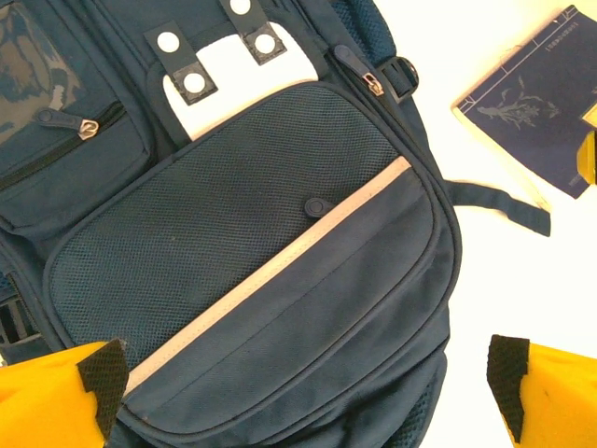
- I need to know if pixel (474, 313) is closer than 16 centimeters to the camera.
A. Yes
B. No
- B.
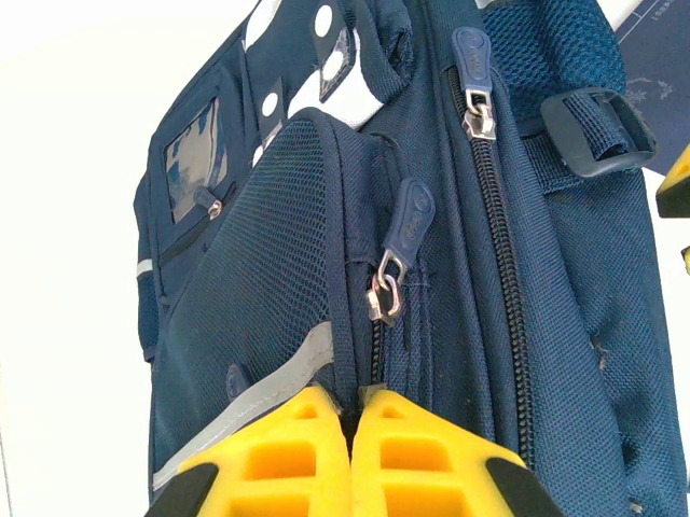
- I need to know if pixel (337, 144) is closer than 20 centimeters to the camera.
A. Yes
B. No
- A.
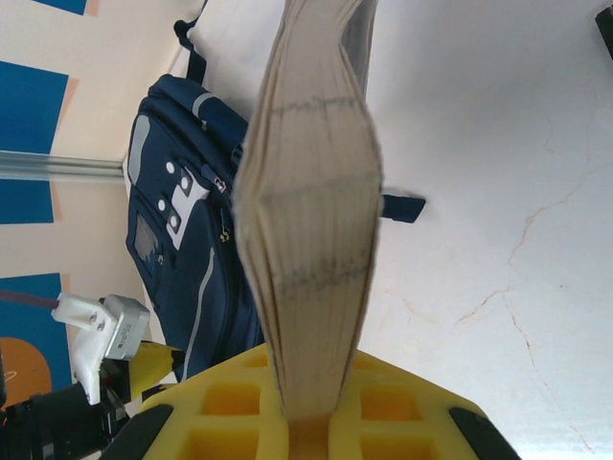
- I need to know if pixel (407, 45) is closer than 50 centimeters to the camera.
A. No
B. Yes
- B.
